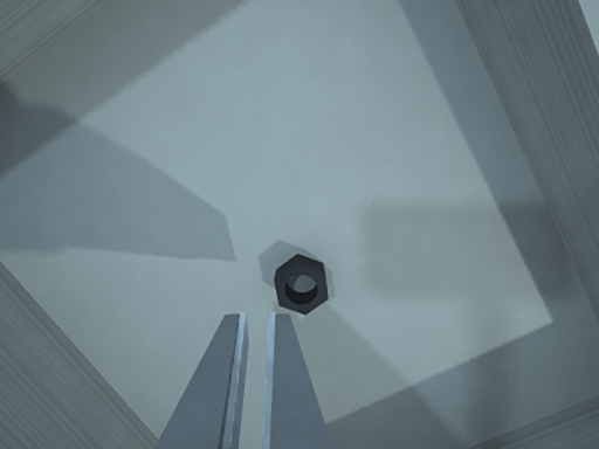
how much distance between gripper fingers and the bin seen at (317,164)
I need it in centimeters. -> 6.2 centimeters
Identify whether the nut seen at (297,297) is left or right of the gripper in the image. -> right
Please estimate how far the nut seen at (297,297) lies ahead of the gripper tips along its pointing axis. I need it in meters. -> 0.025 meters
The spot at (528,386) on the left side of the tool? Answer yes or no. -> no
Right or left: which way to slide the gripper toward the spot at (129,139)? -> left
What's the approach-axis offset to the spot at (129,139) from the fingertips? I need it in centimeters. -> 5.2 centimeters
